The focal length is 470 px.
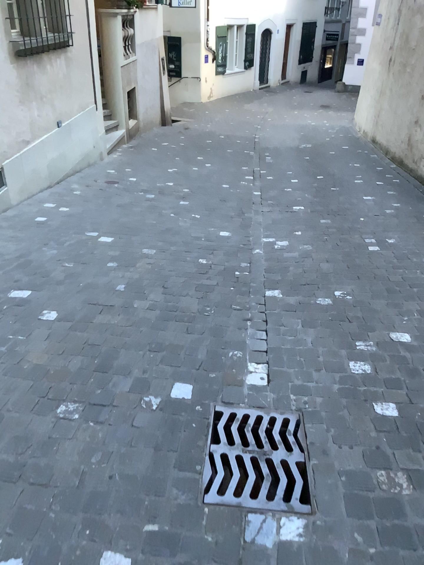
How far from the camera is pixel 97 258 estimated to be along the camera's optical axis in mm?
3502

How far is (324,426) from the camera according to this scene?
1.92 meters

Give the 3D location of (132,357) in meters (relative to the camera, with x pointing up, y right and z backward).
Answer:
(-0.40, -0.38, -2.31)

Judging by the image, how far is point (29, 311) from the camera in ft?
8.79

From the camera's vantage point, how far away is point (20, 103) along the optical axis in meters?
4.62

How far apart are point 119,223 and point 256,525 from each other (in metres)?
3.28

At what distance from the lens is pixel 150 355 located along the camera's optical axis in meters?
2.34

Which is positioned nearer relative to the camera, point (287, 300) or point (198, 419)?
point (198, 419)

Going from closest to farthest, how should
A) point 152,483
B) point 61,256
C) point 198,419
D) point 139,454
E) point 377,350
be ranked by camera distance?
1. point 152,483
2. point 139,454
3. point 198,419
4. point 377,350
5. point 61,256

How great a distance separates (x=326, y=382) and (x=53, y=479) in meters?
1.24

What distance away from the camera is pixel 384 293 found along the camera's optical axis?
10.2 ft

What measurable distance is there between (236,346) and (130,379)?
607 millimetres

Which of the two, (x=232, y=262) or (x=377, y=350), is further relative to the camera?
(x=232, y=262)

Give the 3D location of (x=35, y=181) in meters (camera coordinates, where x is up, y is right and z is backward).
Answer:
(1.00, -1.84, -4.95)

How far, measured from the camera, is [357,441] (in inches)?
72.2

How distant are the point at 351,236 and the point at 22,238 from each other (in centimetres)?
281

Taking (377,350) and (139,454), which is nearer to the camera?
(139,454)

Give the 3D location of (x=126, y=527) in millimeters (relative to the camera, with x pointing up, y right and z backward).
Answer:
(-773, -262, -1454)

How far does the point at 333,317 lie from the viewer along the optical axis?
110 inches

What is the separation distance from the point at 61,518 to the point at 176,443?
486 mm

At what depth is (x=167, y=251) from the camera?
3.74 metres

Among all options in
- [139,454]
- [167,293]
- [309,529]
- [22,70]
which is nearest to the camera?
[309,529]

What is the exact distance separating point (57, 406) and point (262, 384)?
90cm
